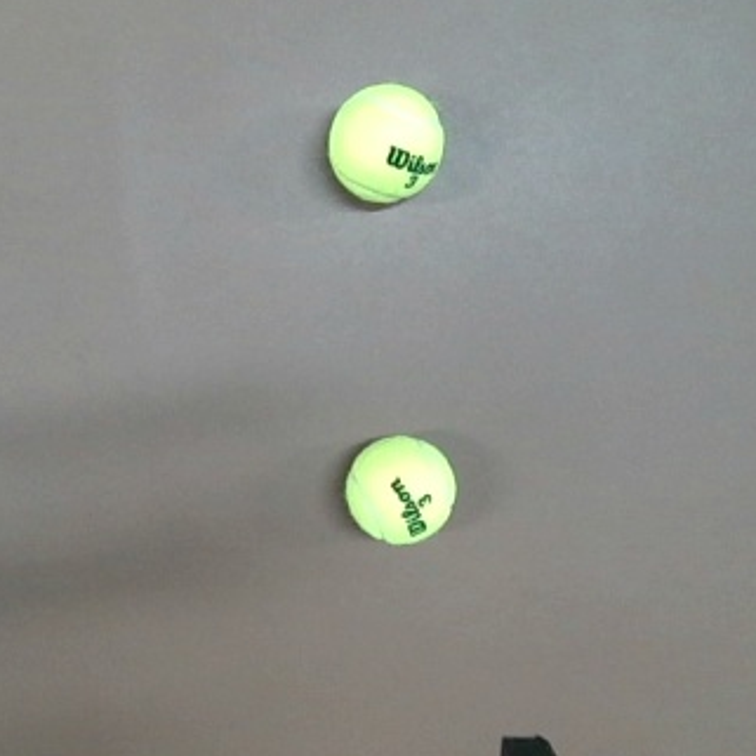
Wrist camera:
The displacement from the fingertips to the yellow-green tennis ball at (x=385, y=135) in the end-effector frame is 0.07 meters to the right, 0.18 meters up and 0.37 meters forward.
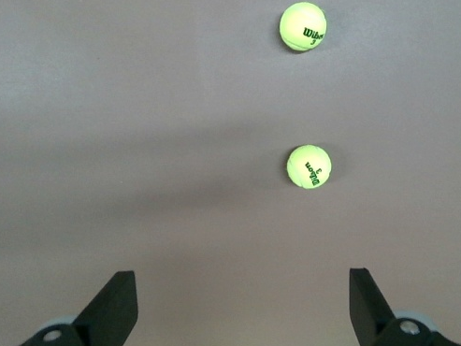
The displacement from the fingertips to the yellow-green tennis ball at (x=303, y=24) in the end-effector frame is 0.06 meters to the right, 0.18 meters up and 0.36 meters forward.
